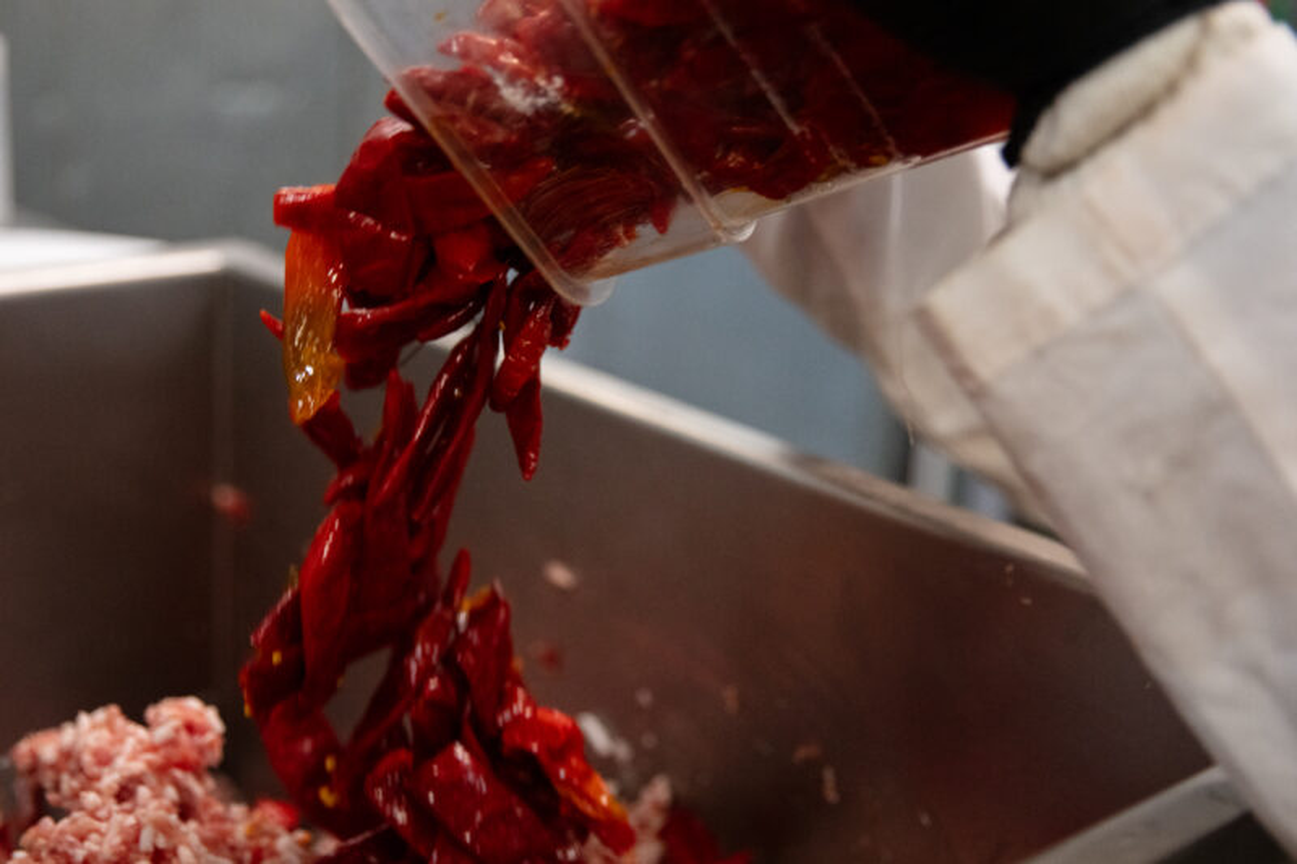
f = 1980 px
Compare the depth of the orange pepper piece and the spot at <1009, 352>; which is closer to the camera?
Looks like the spot at <1009, 352>.
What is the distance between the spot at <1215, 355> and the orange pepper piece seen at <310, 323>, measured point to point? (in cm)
It's about 42.9 cm.
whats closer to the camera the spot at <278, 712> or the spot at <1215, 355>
The spot at <1215, 355> is closer.
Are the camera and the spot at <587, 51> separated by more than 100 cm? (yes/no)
No
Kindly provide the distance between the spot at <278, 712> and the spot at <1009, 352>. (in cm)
About 49.5 cm, straight-line.
